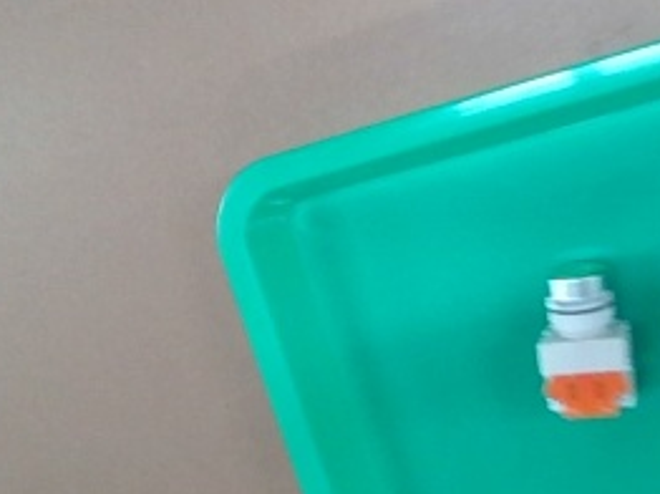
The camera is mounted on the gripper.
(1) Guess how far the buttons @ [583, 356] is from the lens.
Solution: 39.7 centimeters.
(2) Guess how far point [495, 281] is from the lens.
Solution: 43.2 centimeters.
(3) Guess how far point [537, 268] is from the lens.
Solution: 42.4 centimeters.
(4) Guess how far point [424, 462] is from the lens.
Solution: 46.4 centimeters.
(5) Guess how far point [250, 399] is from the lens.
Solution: 48.8 centimeters.
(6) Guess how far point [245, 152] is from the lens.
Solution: 45.9 centimeters.
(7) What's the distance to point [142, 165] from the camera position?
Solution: 47.8 centimeters.
